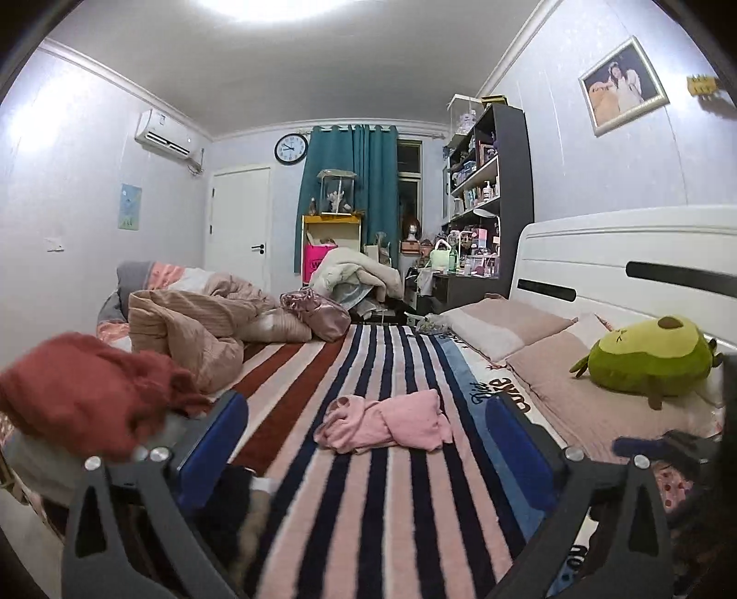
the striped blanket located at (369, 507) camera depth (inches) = 13.9
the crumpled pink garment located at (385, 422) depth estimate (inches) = 21.4
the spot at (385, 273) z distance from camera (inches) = 83.4
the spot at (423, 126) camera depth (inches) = 115.9
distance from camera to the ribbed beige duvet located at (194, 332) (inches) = 23.9
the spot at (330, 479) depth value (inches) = 16.3
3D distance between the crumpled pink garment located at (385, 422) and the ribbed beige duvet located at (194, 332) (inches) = 19.7
